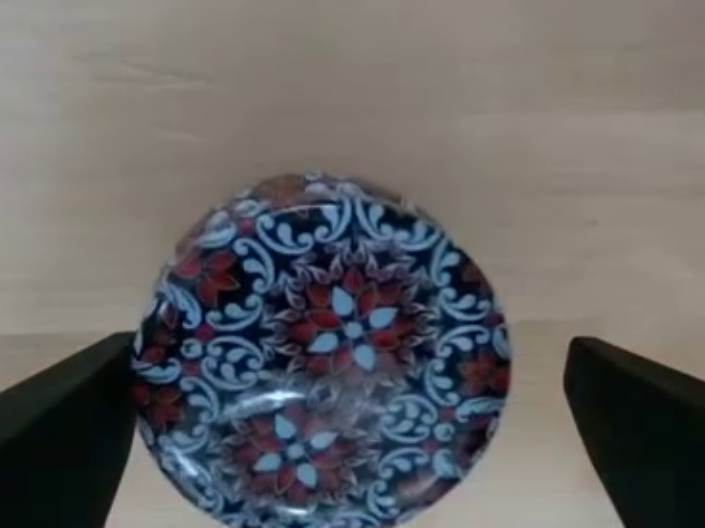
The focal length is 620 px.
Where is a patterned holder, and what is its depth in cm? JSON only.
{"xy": [321, 354], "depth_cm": 9.6}
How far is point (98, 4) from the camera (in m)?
0.117
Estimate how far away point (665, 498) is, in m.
0.083
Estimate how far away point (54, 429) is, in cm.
7.5
